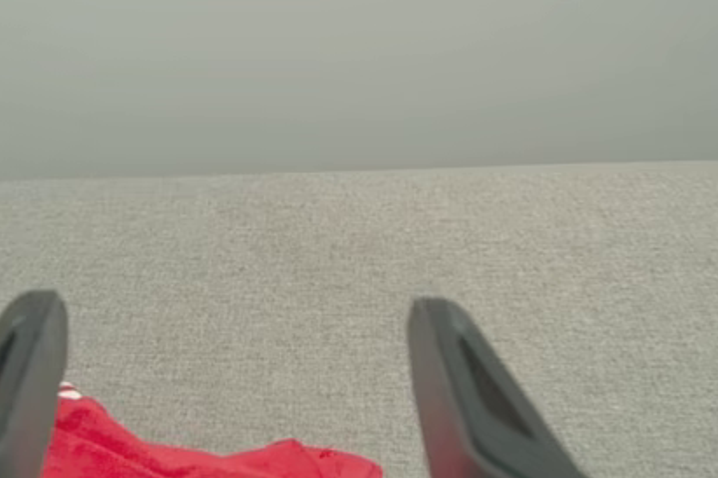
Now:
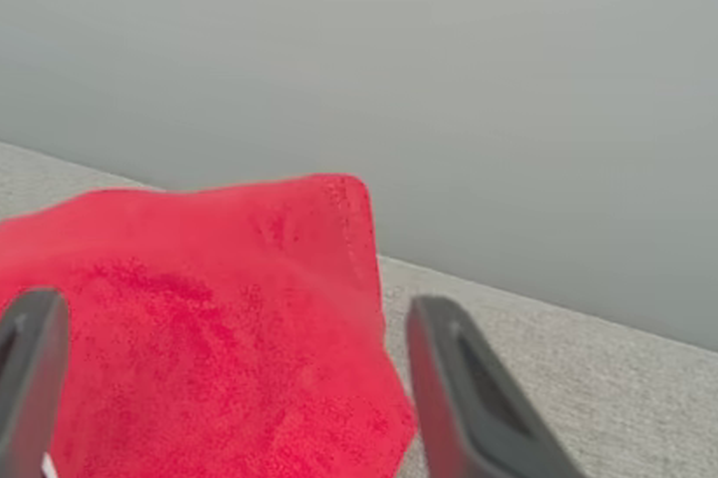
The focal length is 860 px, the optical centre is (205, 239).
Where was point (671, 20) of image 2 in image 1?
[310, 17]
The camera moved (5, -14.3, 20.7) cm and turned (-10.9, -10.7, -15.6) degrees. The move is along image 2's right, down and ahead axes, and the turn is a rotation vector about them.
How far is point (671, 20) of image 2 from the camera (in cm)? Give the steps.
Same point in image 1: (310, 17)
Lens distortion: small
Without the rotation = (310, 17) rotated by (10.9, 10.7, 15.6) degrees = (579, -118)
Shift in y = -118 − 20 = -138 px
Pixels from centre = -118 − 239 = -357 px
Depth = (focal length × move down − pixels from centre × move ahead) ÷ shift = (860 × (-14.3) − (-357) × 20.7) ÷ (-138) = (-12298 − (-7389.9)) ÷ (-138) = -4908.1 ÷ (-138) = 35.6 cm
